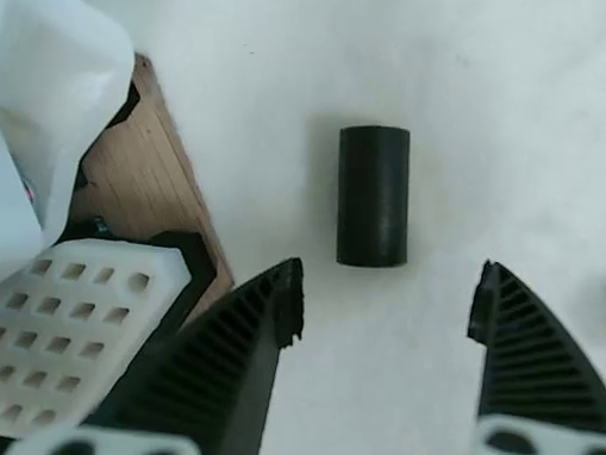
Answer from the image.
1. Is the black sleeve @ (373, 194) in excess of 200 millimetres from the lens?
no
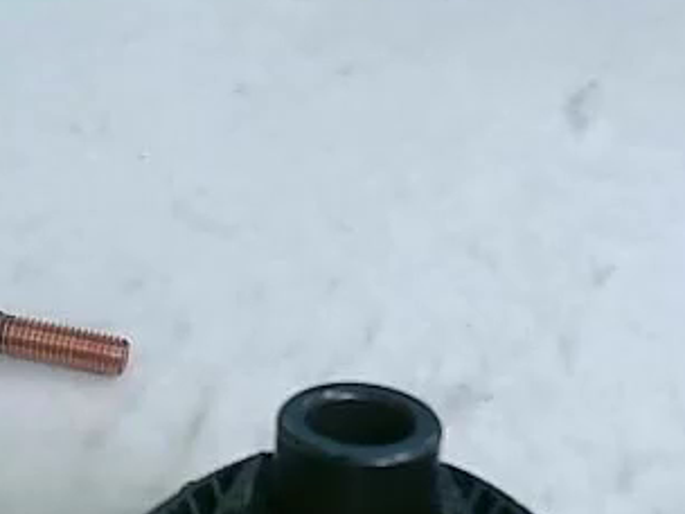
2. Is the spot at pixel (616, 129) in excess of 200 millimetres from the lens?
yes
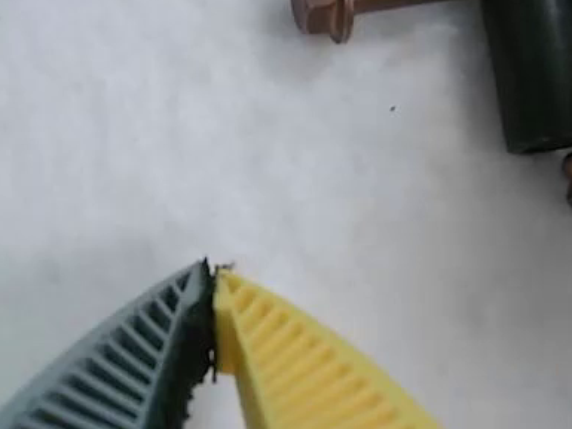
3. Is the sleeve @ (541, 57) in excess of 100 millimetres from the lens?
yes
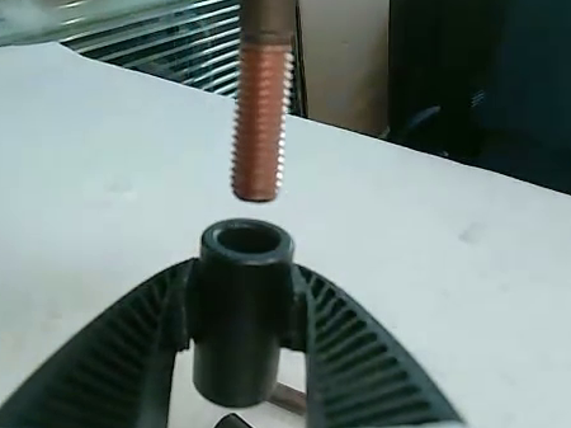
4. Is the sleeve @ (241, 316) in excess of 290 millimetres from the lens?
no
